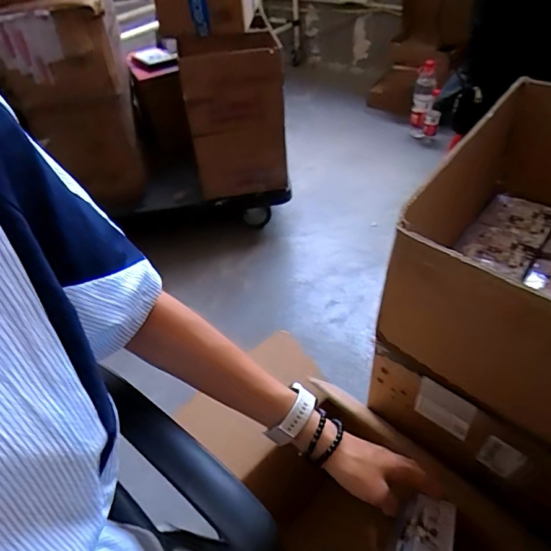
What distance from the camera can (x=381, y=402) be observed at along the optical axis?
2.374ft

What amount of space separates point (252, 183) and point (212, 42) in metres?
0.430

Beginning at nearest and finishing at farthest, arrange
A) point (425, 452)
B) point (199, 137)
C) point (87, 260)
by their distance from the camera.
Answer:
point (87, 260) < point (425, 452) < point (199, 137)

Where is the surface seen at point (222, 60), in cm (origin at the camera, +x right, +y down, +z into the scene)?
(-14.4, -58.5, 123.9)

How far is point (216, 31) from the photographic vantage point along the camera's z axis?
4.306 ft

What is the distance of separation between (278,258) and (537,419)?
3.791ft

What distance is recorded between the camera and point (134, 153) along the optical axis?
4.636ft

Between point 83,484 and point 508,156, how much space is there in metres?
0.992

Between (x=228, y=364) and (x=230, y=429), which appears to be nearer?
(x=228, y=364)

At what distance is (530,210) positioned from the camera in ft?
2.796

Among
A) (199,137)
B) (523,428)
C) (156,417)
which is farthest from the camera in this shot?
(199,137)

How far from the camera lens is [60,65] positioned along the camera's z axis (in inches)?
49.11

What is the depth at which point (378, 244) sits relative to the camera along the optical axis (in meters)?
1.646

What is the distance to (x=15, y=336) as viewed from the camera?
0.866ft

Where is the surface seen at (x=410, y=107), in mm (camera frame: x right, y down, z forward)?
(675, -842, 2278)

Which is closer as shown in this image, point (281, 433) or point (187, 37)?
point (281, 433)

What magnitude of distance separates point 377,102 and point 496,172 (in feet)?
5.510

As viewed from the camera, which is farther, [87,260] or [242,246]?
[242,246]

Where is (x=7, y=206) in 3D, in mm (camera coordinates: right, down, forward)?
(-150, -39, 255)

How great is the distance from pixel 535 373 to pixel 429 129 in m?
1.963

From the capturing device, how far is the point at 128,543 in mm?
413

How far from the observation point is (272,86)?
130.4 cm

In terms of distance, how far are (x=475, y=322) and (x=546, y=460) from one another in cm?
20.8
